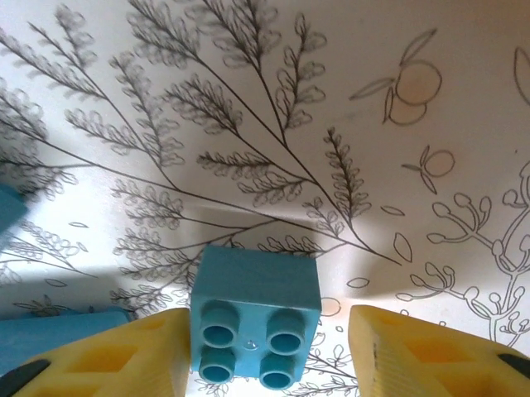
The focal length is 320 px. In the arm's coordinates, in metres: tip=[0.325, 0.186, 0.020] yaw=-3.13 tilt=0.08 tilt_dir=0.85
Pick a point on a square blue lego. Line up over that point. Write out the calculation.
Square blue lego: pixel (257, 306)
Spot straight below the gripper: (271, 321)
Offset right in the picture ≈ -0.003 m
Offset up in the picture ≈ 0.016 m
Picture right, in the arm's axes = (cos(yaw), sin(yaw)) = (cos(-3.13), sin(-3.13)) = (-1.000, -0.012)
Picture up, in the arm's axes = (-sin(yaw), cos(yaw)) = (0.012, -1.000)
Move = offset right * picture right + offset up * picture up = -0.003 * (-1.000, -0.012) + 0.016 * (0.012, -1.000) = (0.003, -0.016) m
New position = tip + move = (0.325, 0.186) + (0.003, -0.016) = (0.328, 0.170) m
Length of the move = sqrt(0.003^2 + (-0.016)^2) = 0.016 m
Already lined up (within 0.02 m)? 0.016 < 0.02, so yes
